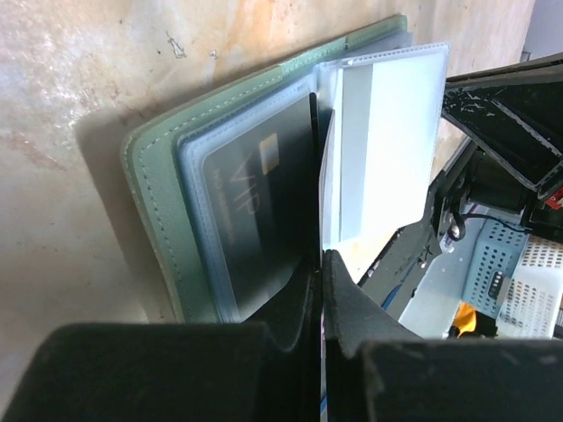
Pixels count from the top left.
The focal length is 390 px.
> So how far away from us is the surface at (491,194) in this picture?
about 392 mm
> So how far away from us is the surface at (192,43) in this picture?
about 99 mm
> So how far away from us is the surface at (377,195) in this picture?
about 189 mm
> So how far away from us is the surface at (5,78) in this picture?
about 72 mm
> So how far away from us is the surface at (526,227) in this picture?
about 372 mm
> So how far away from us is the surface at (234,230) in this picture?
about 120 mm
